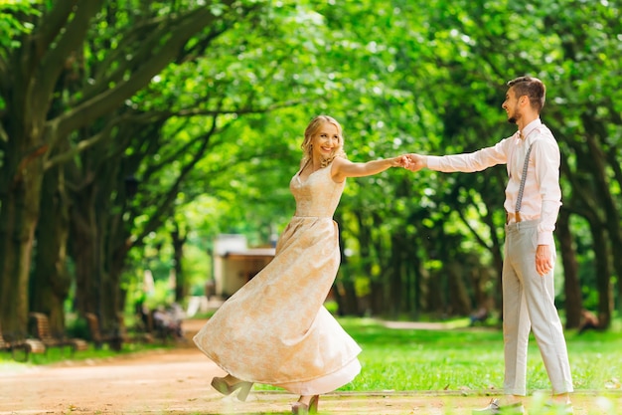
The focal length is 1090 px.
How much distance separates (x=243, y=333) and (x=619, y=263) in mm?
20452

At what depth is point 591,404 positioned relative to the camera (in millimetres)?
8562

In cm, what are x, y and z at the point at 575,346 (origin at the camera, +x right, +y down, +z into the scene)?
(525, 276, 2164)

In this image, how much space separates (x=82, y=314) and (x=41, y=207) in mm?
4807

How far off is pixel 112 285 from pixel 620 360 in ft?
58.1

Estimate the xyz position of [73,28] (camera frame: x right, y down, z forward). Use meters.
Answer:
(-3.54, -2.66, 16.23)

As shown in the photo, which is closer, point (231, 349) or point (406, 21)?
point (231, 349)

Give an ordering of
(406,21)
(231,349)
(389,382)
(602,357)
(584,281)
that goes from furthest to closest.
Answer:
(584,281) > (406,21) > (602,357) > (389,382) > (231,349)

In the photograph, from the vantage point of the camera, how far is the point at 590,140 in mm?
26078

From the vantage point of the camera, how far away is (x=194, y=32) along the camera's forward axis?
17781mm

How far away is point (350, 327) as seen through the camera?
119ft

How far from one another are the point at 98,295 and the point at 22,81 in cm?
773

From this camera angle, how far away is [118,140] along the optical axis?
87.2ft

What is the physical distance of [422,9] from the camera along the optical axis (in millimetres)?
24828

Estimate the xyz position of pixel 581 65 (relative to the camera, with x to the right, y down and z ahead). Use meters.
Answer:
(5.42, -2.85, 21.88)

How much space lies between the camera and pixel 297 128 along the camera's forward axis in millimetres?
31594

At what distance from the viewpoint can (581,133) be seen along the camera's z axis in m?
26.2

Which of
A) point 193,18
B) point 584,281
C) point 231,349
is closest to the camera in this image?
point 231,349

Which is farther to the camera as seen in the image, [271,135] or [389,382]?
[271,135]

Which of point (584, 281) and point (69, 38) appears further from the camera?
point (584, 281)

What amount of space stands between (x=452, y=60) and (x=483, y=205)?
8646mm

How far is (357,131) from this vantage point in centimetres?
2261

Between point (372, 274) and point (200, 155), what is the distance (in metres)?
22.1
